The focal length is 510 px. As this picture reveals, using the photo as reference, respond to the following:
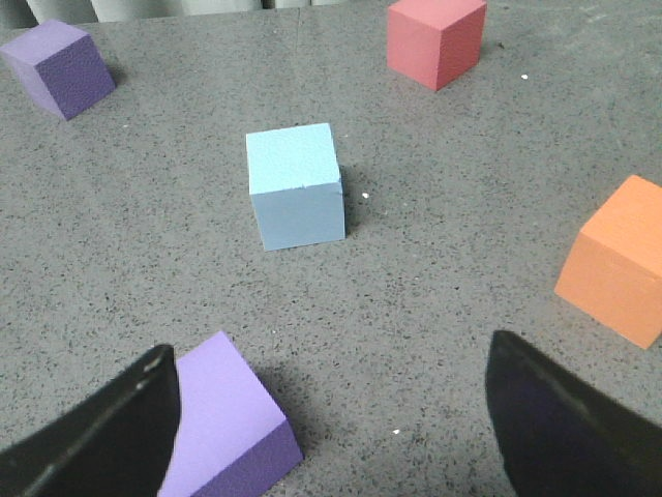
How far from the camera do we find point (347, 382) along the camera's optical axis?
0.301m

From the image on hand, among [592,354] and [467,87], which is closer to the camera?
[592,354]

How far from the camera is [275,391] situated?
302mm

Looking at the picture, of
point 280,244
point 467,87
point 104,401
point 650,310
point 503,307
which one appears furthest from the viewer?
point 467,87

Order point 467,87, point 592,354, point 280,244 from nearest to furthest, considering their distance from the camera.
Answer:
1. point 592,354
2. point 280,244
3. point 467,87

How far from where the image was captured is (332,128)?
0.449m

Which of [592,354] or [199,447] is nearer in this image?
[199,447]

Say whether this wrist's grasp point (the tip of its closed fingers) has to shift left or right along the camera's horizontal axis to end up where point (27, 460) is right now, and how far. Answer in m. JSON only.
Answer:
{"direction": "left", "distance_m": 0.045}

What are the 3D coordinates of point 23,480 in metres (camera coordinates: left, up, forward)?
(0.039, -0.032, 0.066)

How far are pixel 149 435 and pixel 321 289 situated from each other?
249 mm

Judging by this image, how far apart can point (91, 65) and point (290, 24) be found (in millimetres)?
212

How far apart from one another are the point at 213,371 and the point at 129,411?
164mm

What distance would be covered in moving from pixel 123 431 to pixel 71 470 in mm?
16

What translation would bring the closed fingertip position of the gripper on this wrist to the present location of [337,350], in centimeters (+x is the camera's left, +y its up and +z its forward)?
(-0.3, -3.8, 19.8)

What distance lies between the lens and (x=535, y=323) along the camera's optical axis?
31.5cm

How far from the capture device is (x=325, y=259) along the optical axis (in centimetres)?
36.0

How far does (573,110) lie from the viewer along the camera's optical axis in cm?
43.6

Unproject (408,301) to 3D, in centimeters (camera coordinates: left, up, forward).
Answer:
(-5.2, -4.3, 33.2)

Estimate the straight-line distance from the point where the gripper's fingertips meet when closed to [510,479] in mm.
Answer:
40

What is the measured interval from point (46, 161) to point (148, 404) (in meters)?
0.425

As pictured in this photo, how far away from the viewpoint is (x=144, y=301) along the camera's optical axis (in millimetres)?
350

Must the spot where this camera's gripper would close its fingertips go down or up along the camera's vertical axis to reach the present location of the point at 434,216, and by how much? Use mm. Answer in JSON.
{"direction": "up", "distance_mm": 46}

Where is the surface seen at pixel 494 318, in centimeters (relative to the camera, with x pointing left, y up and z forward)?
(-10.5, -5.1, 32.0)

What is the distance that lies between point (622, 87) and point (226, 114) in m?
0.354

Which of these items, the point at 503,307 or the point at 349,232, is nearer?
the point at 503,307

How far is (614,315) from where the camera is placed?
0.982 feet

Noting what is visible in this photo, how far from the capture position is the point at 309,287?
1.138 feet
